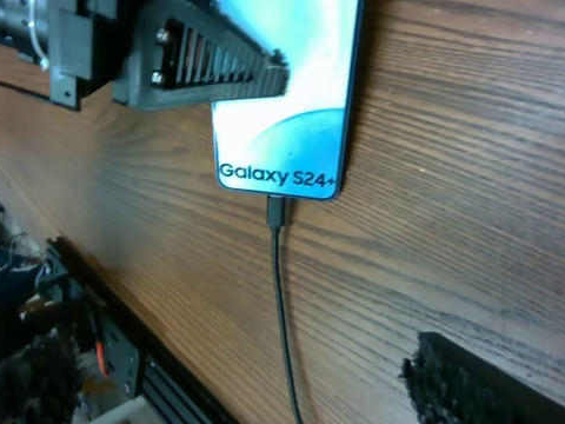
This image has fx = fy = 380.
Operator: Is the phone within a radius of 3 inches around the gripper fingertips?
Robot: nope
